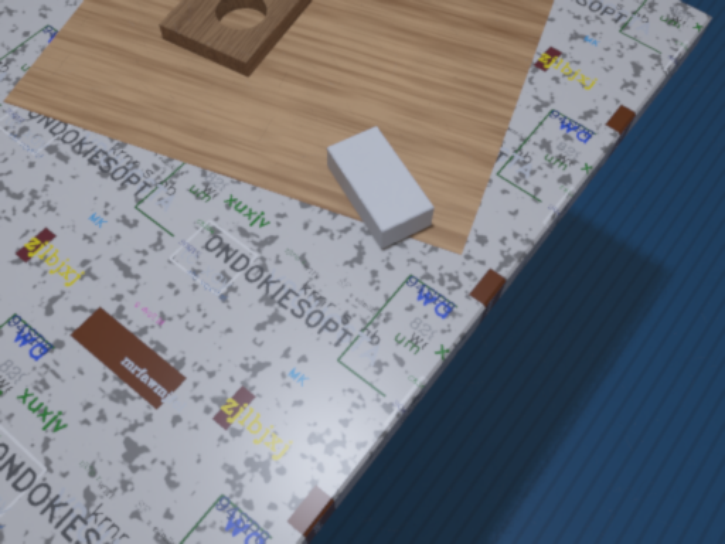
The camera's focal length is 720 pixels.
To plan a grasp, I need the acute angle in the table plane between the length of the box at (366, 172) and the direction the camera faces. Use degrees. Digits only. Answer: 31
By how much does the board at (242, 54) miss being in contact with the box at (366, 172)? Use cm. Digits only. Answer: 9
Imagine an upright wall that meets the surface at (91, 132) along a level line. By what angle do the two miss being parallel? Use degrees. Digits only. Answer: 88
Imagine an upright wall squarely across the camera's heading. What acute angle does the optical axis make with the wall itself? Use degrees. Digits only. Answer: 28
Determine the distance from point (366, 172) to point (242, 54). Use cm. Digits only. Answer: 13
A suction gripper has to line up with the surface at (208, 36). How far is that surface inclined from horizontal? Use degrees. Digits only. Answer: 1
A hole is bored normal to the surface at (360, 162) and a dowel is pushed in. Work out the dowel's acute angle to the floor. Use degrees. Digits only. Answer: 90
